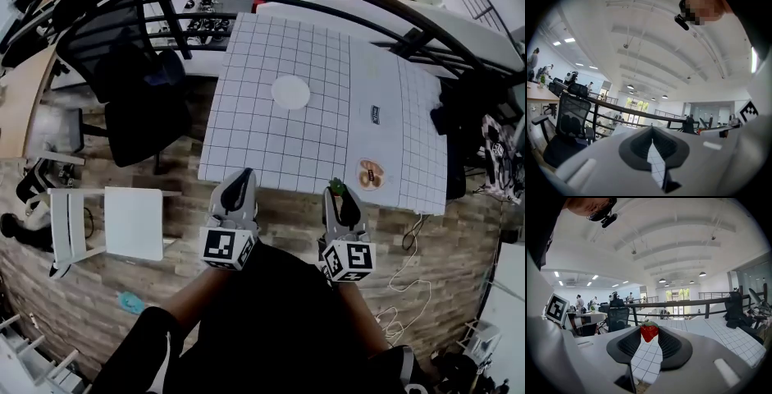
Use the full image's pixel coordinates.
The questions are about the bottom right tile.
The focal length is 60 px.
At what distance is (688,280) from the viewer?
533.1 cm

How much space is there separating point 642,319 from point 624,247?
4.441 m

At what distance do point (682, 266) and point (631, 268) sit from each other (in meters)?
4.287

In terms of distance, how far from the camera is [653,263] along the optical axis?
4.246m

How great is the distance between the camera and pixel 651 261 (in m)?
3.941

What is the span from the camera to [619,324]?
3.398 ft

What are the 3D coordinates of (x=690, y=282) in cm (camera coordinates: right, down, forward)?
(424.2, -150.1, 523.2)

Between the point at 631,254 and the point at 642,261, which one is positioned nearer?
the point at 631,254

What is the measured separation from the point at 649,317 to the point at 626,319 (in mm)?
4900

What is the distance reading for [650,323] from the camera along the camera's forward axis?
0.328 feet

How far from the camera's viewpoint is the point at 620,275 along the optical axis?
8.834 feet

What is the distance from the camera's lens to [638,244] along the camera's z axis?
2.226m

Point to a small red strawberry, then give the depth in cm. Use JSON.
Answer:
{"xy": [648, 332], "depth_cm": 9.4}

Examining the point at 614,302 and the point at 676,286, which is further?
the point at 676,286

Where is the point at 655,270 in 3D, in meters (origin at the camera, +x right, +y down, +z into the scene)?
(0.494, -2.494, 5.037)

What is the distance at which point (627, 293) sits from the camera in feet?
19.127

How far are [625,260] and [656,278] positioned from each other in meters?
4.133

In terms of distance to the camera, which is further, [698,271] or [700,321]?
[698,271]
